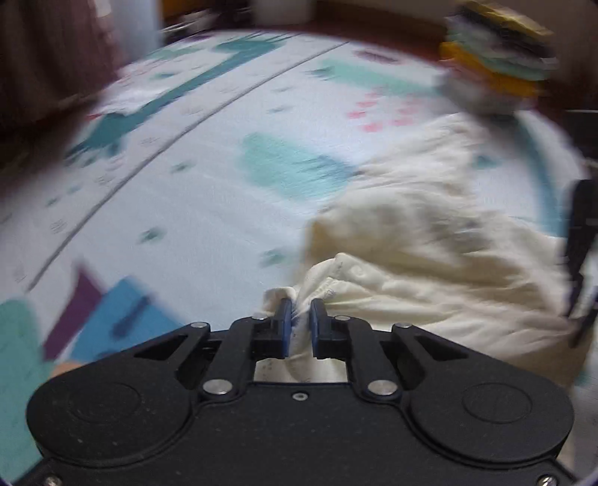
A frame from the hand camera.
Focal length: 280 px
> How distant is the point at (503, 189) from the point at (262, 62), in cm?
Straight line: 58 cm.
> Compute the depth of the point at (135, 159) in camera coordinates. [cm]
36 cm or so.
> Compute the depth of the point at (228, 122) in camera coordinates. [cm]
The camera is 39 cm from the point at (228, 122).
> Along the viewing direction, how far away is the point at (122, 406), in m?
It's about 0.05 m away.
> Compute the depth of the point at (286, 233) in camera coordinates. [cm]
Close to 27 cm.
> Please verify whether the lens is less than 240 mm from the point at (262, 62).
No.
